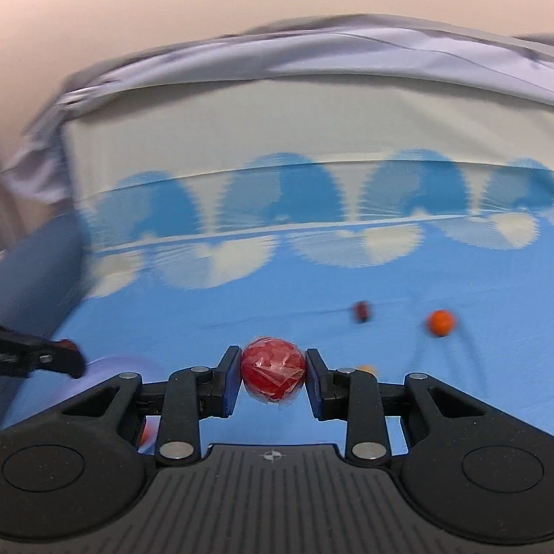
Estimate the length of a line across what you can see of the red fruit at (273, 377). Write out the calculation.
Actual size ≈ 2.7 cm
Opposite edges: (273, 337), (273, 401)
Size in pixels = 401 − 337 = 64 px
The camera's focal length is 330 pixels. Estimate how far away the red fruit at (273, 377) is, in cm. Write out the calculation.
Distance = focal length × actual size ÷ size in pixels = 330 × 2.7 ÷ 64 = 13.9 cm
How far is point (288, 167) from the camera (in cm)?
64.6
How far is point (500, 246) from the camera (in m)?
0.525
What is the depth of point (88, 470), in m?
0.045
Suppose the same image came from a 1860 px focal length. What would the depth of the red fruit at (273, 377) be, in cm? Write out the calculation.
Distance = focal length × actual size ÷ size in pixels = 1860 × 2.7 ÷ 64 = 78.5 cm
